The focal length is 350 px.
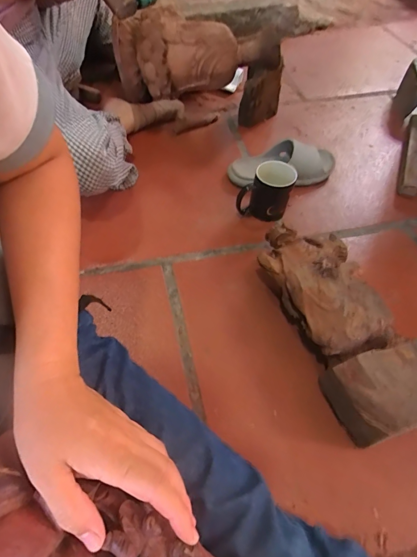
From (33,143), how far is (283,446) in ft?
1.561

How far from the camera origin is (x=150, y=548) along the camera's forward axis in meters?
0.226

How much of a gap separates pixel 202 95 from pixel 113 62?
0.282 metres

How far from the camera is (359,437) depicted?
47.5cm

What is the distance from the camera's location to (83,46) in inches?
37.92

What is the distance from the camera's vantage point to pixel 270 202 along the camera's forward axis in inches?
28.23

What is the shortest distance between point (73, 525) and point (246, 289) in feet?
1.606

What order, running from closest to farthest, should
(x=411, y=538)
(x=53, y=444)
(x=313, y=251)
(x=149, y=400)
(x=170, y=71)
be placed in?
(x=53, y=444) → (x=149, y=400) → (x=411, y=538) → (x=313, y=251) → (x=170, y=71)

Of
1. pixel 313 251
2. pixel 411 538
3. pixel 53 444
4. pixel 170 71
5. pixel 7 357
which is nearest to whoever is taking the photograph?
pixel 53 444

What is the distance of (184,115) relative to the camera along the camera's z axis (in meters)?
0.941

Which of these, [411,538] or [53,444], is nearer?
[53,444]

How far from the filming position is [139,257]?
0.692 metres

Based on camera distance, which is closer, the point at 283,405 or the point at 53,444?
the point at 53,444

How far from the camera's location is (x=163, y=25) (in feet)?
2.640

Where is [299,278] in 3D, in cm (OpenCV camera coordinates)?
(14.1, 0.0, 55.2)

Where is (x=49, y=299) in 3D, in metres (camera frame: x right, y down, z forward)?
(-0.126, 0.017, 0.264)

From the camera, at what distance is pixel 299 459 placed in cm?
48.1

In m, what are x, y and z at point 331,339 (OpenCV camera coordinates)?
(0.177, 0.089, 0.514)

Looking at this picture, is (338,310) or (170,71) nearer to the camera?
(338,310)

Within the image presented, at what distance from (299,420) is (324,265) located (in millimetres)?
239

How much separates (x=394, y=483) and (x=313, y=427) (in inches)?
4.62

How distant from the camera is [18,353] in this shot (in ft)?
0.809

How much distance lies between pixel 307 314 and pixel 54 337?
0.386 m
